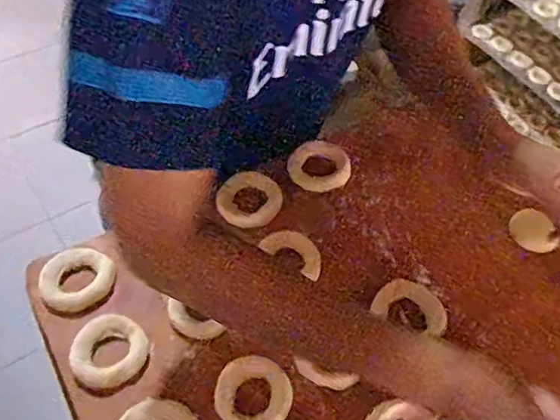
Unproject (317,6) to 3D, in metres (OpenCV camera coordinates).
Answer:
(0.037, -0.201, 0.584)

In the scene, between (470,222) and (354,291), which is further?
(470,222)

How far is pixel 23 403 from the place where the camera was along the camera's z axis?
1630 millimetres

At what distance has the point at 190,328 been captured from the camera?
2.027 feet

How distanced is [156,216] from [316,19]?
271 mm

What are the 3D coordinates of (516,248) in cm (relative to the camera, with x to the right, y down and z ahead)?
(28.1, 4.6, 68.7)

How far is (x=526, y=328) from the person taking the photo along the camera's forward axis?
625 mm

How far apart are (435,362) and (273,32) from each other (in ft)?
1.202

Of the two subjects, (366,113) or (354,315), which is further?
(366,113)

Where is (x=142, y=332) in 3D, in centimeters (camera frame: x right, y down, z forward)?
(-14.3, 12.8, 60.5)

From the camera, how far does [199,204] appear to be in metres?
0.671

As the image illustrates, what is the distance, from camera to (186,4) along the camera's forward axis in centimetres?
46.8

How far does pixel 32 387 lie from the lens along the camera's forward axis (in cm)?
166.3

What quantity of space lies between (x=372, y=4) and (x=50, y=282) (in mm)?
468

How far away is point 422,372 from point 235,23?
1.253 ft

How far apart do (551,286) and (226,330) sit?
37.0 centimetres

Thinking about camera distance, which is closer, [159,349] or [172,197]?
[159,349]

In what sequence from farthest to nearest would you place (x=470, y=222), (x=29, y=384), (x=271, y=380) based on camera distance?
(x=29, y=384)
(x=470, y=222)
(x=271, y=380)

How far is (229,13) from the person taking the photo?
507 millimetres

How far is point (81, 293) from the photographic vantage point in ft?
2.097

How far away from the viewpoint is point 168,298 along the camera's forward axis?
63.0cm

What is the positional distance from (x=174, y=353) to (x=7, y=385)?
4.217 feet

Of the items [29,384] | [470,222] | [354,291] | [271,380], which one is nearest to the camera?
[271,380]
